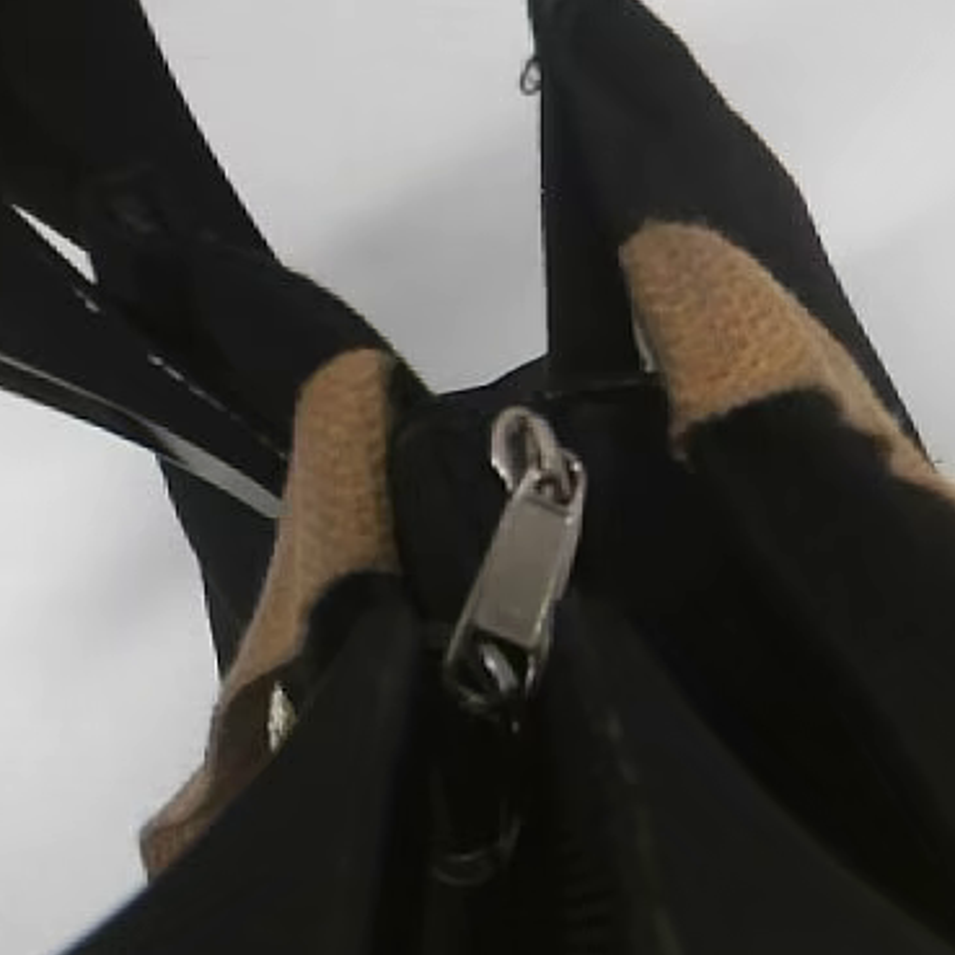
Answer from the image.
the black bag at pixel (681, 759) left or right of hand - right
